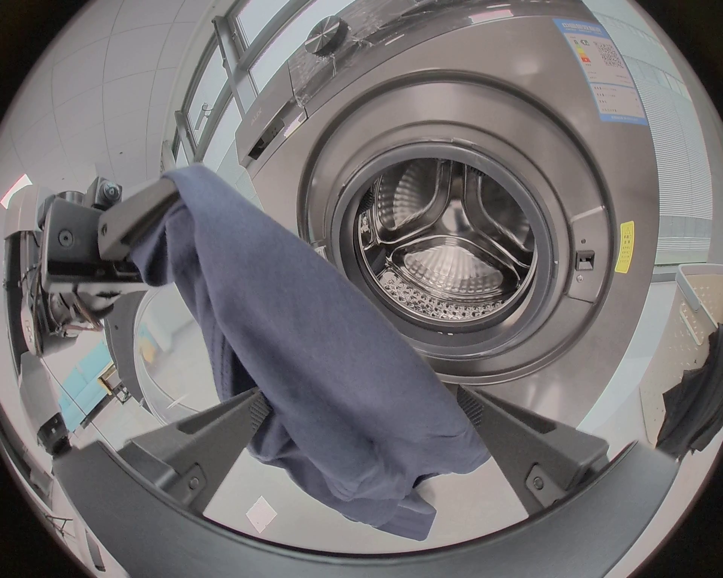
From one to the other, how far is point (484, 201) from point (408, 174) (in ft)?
0.684

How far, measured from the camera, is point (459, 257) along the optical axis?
0.498 meters

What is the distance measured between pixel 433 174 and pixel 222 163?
2.237m

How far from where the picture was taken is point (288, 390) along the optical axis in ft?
0.277

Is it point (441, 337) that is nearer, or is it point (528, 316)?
point (528, 316)

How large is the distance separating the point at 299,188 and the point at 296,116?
11.1cm

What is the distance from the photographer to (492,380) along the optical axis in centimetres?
27.2

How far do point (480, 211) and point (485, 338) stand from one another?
30.5 cm

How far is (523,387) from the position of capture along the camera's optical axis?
24.0 cm

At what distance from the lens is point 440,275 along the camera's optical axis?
1.764 ft

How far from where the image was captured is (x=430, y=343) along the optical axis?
0.324 m

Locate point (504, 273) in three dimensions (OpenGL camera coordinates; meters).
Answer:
(0.368, 0.037, -0.438)

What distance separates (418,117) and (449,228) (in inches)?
14.00

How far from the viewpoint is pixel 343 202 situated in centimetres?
26.1

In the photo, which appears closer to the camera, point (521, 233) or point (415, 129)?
point (415, 129)

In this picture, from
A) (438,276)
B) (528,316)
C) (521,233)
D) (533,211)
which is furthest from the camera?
(438,276)

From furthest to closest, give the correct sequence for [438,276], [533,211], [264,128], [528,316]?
[438,276] > [264,128] > [528,316] > [533,211]

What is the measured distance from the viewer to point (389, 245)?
605 millimetres

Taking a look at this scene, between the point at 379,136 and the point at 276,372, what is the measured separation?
0.812ft

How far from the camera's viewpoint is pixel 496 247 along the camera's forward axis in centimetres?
42.0

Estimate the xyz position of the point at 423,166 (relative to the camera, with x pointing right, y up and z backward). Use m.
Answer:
(0.156, 0.308, -0.432)

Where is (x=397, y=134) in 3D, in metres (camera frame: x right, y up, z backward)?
(0.039, 0.170, -0.179)

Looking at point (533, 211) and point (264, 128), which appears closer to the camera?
point (533, 211)
